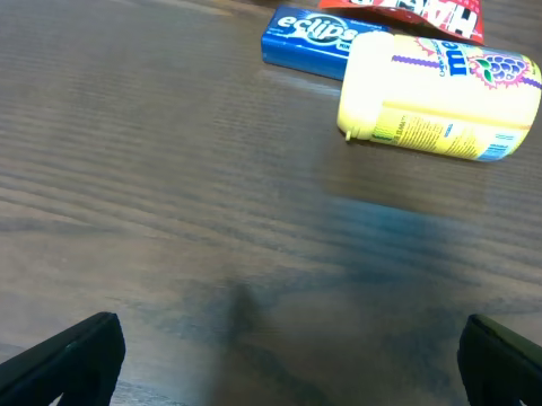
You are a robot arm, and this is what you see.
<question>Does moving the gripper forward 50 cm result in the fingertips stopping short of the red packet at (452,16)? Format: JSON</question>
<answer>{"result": false}</answer>
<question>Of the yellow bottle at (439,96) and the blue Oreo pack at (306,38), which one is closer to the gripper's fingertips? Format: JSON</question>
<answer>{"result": "yellow bottle"}</answer>
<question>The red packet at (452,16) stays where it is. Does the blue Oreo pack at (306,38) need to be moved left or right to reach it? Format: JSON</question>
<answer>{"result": "right"}</answer>
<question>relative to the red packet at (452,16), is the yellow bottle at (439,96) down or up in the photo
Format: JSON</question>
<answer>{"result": "down"}</answer>
